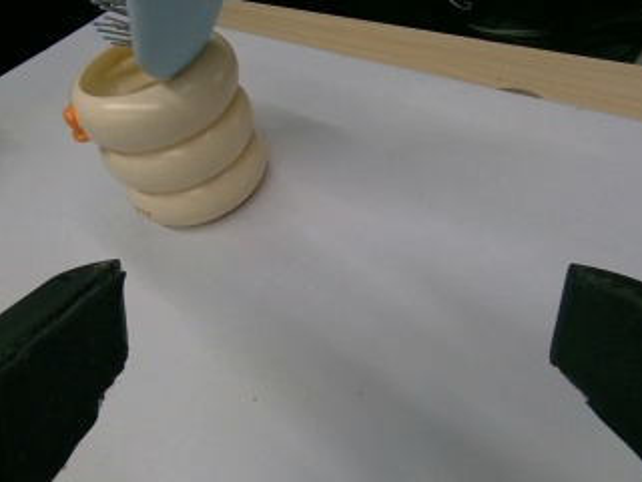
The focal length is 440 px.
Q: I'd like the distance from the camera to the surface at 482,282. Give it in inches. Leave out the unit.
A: 9.2
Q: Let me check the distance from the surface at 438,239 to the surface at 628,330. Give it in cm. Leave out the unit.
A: 18.2
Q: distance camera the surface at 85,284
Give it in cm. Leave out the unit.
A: 7.3
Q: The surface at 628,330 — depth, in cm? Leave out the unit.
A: 7.4
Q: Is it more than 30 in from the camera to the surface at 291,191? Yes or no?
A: No.
